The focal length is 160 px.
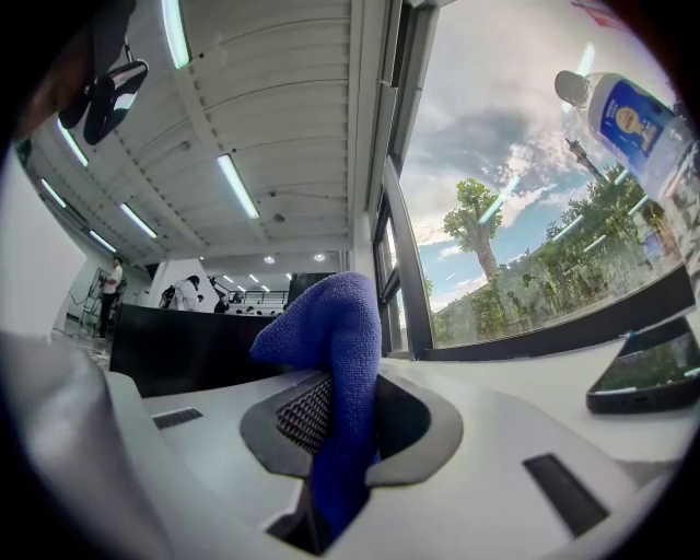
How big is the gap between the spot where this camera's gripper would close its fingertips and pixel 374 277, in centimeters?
199.5

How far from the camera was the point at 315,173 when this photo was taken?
229.4 cm

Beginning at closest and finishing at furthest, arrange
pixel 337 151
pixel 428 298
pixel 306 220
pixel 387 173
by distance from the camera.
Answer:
pixel 428 298 < pixel 387 173 < pixel 337 151 < pixel 306 220

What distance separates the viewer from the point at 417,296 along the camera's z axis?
0.938 m

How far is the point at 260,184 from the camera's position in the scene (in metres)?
2.335

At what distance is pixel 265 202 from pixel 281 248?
116.1 centimetres

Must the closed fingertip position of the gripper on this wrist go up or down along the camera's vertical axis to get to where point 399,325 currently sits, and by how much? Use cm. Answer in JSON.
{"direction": "down", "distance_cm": 42.7}

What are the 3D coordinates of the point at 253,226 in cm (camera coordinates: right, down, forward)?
(-207.5, -110.2, 299.3)

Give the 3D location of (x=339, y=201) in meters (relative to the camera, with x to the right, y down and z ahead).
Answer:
(-0.266, -1.447, 2.851)

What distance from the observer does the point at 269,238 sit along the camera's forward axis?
11.913 ft

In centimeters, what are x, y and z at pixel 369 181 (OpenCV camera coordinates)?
(21.9, -144.9, 217.9)

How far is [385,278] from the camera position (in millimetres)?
1965

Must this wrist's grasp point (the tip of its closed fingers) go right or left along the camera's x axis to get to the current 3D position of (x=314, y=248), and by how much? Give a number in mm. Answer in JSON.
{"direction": "left", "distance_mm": 894}

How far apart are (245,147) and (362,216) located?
2.103 m

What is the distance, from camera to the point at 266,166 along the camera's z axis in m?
2.071

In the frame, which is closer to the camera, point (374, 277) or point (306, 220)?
point (374, 277)

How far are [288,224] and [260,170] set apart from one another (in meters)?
1.305

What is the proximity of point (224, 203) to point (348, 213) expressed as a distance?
8.067ft

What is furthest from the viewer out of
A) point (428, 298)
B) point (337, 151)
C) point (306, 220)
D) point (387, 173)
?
point (306, 220)

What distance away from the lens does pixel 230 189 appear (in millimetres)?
2304

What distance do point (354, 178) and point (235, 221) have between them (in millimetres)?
2703

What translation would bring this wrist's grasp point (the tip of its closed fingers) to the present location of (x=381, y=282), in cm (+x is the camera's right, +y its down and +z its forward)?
(34.0, -2.4, 189.6)

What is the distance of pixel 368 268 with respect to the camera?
7.025 feet

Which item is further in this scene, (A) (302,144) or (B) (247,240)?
(B) (247,240)

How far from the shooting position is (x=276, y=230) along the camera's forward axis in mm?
3409

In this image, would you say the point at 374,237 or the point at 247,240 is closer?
the point at 374,237

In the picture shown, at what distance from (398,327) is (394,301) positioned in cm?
30.0
